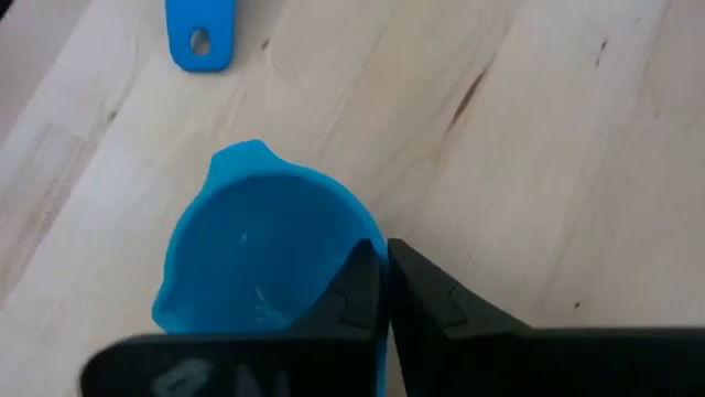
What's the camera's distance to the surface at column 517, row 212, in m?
Around 0.126 m.
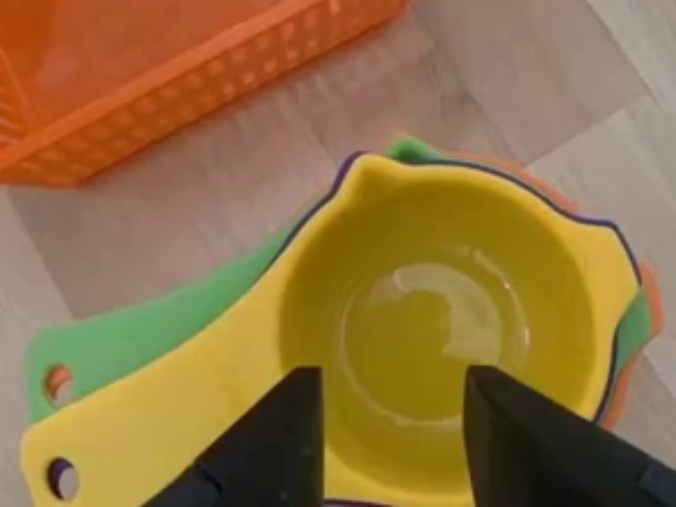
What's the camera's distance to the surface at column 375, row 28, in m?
Around 0.238 m.
